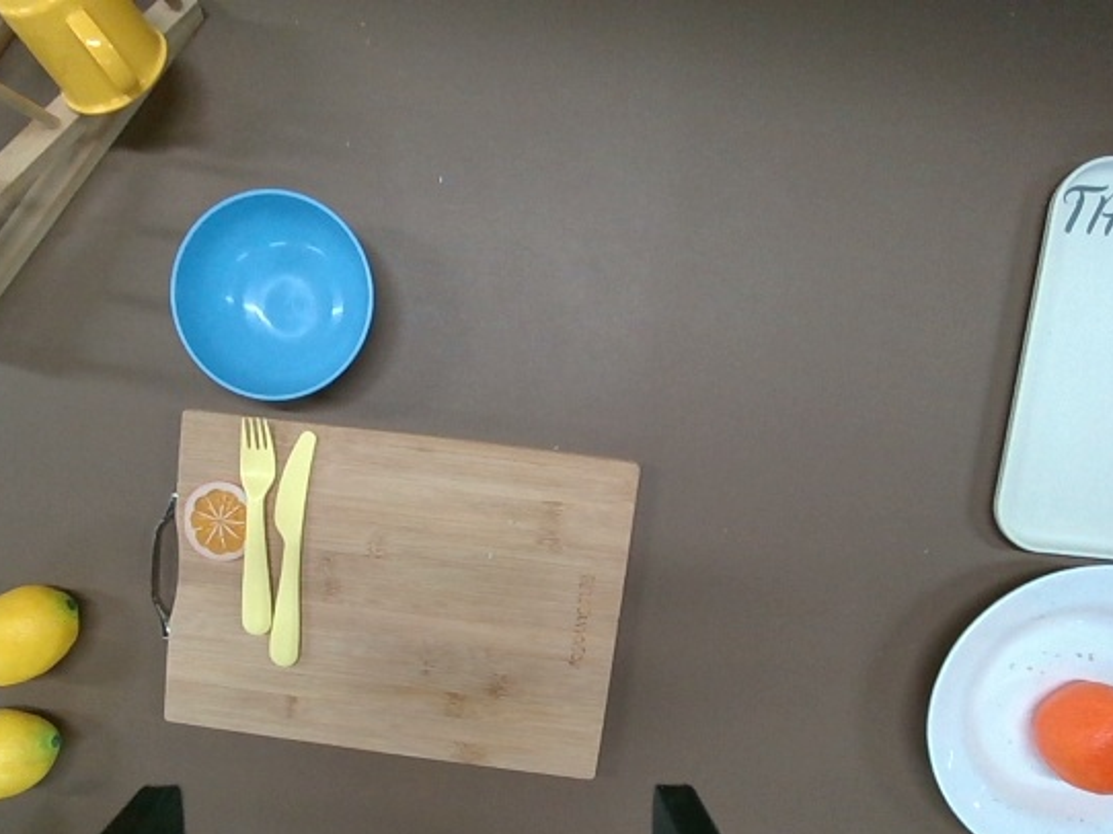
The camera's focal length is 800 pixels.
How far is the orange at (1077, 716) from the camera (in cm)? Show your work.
Actual span ≈ 7.1 cm
Endpoints: (1077, 680), (1077, 785)
Span in pixels = 785 - 680 = 105 px
Distance = focal length · actual span / span in pixels = 800 · 7.1 / 105 = 54.1 cm
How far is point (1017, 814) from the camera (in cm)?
57.5
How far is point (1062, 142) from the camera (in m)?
0.529
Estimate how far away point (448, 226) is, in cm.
56.0
